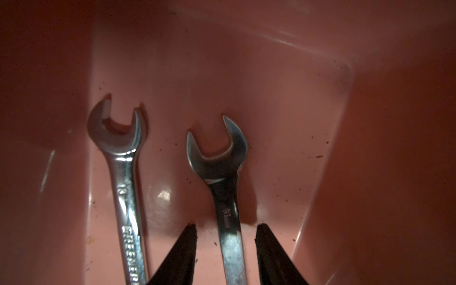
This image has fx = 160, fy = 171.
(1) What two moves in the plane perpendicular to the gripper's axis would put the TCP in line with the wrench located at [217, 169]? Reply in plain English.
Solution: To line the gripper up with the wrench located at [217, 169], it should move 1 centimeter to the left and 3 centimeters up.
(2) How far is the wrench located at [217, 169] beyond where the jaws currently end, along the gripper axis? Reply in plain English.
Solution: Along where the gripper points, the separation between its tips and the wrench located at [217, 169] is 1 centimeter.
